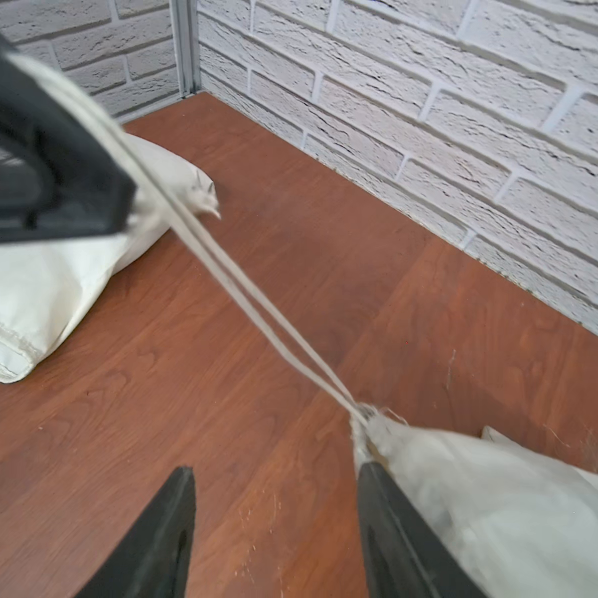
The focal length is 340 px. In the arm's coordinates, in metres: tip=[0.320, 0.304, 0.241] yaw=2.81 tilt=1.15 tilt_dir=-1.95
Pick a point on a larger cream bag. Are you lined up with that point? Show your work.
Larger cream bag: at (26, 291)
Spot straight below the gripper: (252, 551)
Offset right in the image ≈ -0.237 m
Offset up in the image ≈ 0.189 m
Image right, in the arm's axes = (cos(yaw), sin(yaw)) = (cos(2.81), sin(2.81)) = (-0.946, 0.326)
Image up, in the arm's axes = (-sin(yaw), cos(yaw)) = (-0.326, -0.946)
Move = offset right * image right + offset up * image up = -0.237 * (-0.946, 0.326) + 0.189 * (-0.326, -0.946) = (0.163, -0.256) m
Goal = tip + move = (0.320, 0.304) + (0.163, -0.256) = (0.483, 0.048) m
Length of the move = sqrt(0.163^2 + (-0.256)^2) = 0.303 m
Lined up (within 0.02 m)? 0.303 >= 0.02, so no
